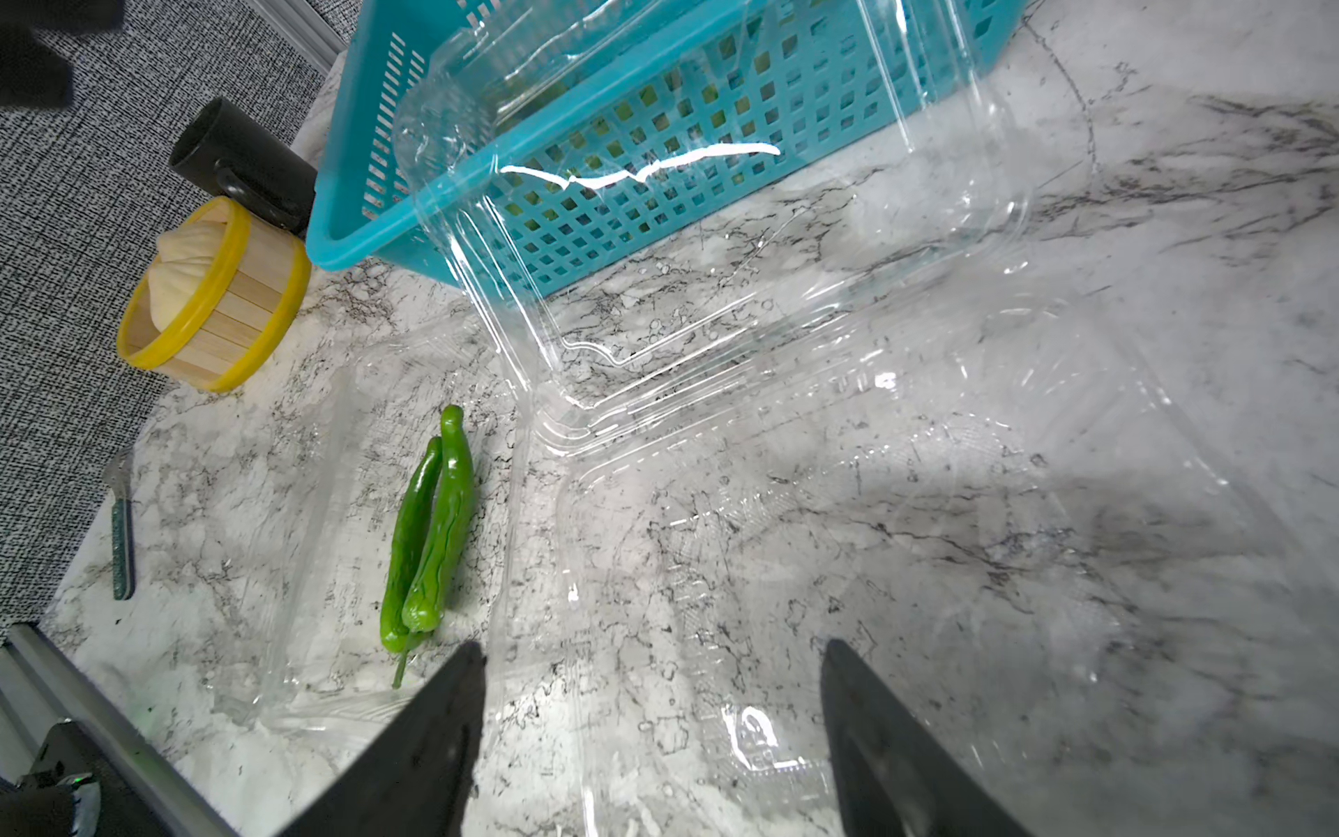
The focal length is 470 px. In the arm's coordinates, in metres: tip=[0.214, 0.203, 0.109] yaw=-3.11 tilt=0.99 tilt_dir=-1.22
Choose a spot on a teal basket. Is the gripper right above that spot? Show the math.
Teal basket: at (774, 77)
Spot straight below the gripper: (768, 664)
Error right in the image ≈ 0.038 m
Error up in the image ≈ 0.203 m
Image right, in the arm's axes = (cos(yaw), sin(yaw)) = (cos(-3.11), sin(-3.11)) = (-1.000, -0.032)
Image up, in the arm's axes = (-sin(yaw), cos(yaw)) = (0.032, -1.000)
Move = error right × image right + error up × image up = 0.038 × (-1.000, -0.032) + 0.203 × (0.032, -1.000) = (-0.032, -0.204) m
Target = tip + move = (0.214, 0.203) + (-0.032, -0.204) = (0.182, -0.001) m
Length of the move = √((-0.032)² + (-0.204)²) = 0.206 m
Lined up (within 0.02 m)? 0.206 ≥ 0.02, so no
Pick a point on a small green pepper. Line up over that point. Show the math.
Small green pepper: at (453, 503)
Spot straight below the gripper: (768, 664)
Error right in the image ≈ -0.155 m
Error up in the image ≈ 0.068 m
Image right, in the arm's axes = (cos(yaw), sin(yaw)) = (cos(-3.11), sin(-3.11)) = (-1.000, -0.032)
Image up, in the arm's axes = (-sin(yaw), cos(yaw)) = (0.032, -1.000)
Move = error right × image right + error up × image up = -0.155 × (-1.000, -0.032) + 0.068 × (0.032, -1.000) = (0.157, -0.063) m
Target = tip + move = (0.214, 0.203) + (0.157, -0.063) = (0.371, 0.140) m
Length of the move = √(0.157² + (-0.063)²) = 0.169 m
Lined up to begin with (within 0.02 m)? 0.169 ≥ 0.02, so no
